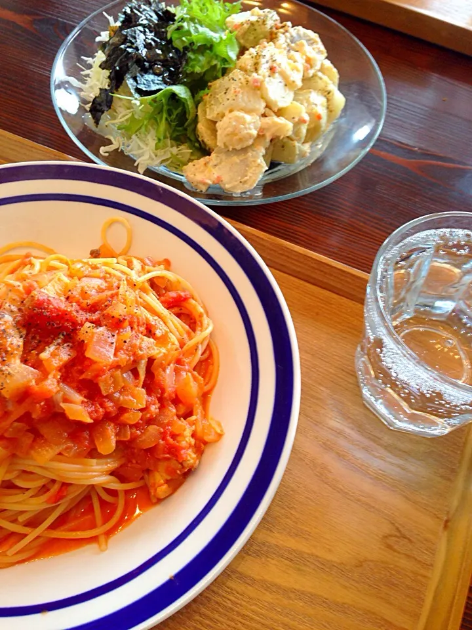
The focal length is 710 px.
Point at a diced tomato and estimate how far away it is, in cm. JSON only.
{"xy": [52, 312], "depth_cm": 31.4}
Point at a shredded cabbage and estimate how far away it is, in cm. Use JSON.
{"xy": [122, 116], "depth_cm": 42.5}
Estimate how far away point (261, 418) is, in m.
0.306
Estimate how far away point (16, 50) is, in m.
0.472
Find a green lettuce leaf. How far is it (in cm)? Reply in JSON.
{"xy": [165, 115], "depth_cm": 41.7}
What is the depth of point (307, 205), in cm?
40.9
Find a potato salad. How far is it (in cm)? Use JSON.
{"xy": [264, 104], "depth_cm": 40.3}
